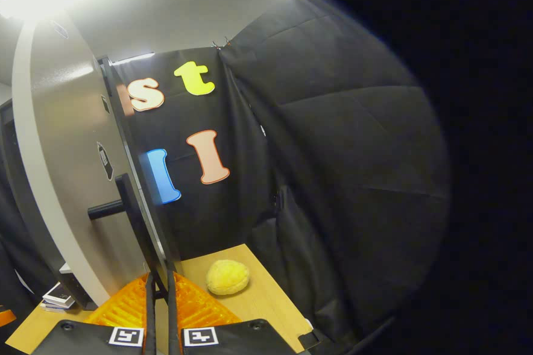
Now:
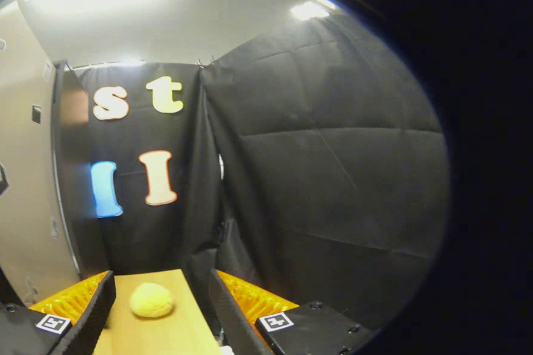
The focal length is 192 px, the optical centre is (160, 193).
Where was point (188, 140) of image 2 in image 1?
[228, 117]
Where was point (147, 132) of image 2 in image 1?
[187, 116]
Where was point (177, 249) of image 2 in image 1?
[238, 224]
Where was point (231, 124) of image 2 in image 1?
[265, 96]
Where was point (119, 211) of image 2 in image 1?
[178, 195]
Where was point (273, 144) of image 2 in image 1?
[309, 109]
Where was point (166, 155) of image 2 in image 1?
[211, 134]
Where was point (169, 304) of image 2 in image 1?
[246, 277]
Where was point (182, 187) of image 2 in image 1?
[232, 162]
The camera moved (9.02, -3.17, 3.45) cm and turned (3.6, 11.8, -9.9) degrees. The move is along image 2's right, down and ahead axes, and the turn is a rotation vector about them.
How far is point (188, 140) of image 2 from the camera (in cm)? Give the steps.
In image 1: (228, 117)
Lens distortion: too large to triangulate
Depth ~ 98.8 cm
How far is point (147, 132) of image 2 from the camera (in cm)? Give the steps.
In image 1: (187, 116)
Lens distortion: too large to triangulate
Depth ~ 92.9 cm
